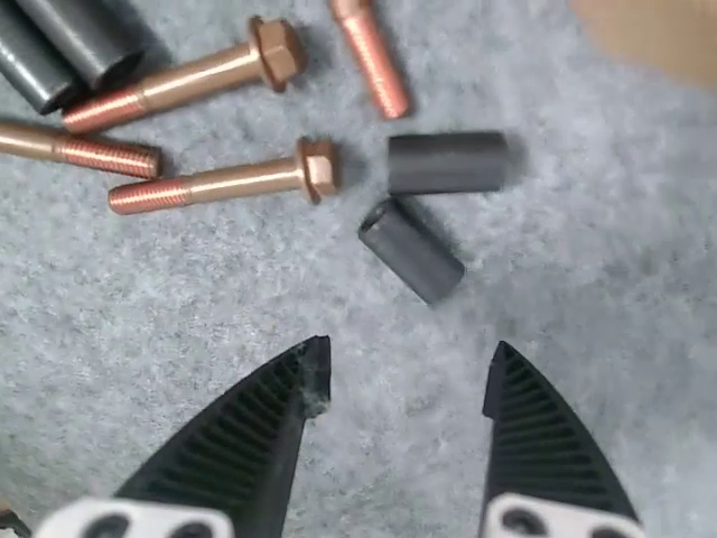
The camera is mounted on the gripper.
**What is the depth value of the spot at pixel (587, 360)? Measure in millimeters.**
192 mm

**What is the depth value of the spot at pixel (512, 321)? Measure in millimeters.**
186 mm

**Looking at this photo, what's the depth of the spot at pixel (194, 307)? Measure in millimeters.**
185 mm

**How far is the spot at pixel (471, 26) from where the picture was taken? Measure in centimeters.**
14.6 cm

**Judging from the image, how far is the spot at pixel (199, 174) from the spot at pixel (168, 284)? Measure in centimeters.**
4.7 cm

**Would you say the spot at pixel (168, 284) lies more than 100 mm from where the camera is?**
yes

